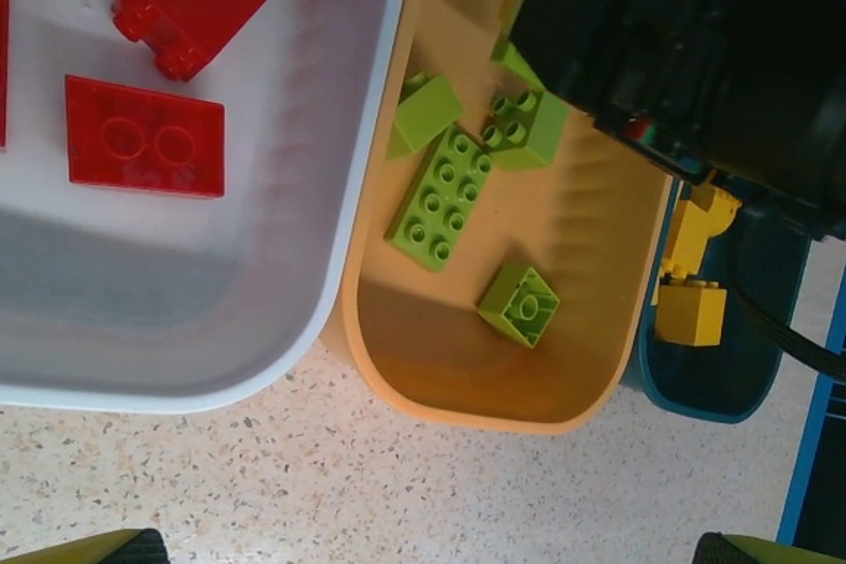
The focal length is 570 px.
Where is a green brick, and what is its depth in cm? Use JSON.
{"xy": [439, 201], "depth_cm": 26.6}
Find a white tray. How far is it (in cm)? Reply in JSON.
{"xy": [100, 300], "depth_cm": 20.5}
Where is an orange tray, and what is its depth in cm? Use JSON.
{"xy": [583, 219], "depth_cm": 31.3}
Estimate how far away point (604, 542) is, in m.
0.412
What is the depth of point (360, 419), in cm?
27.9
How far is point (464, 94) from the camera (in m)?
0.280
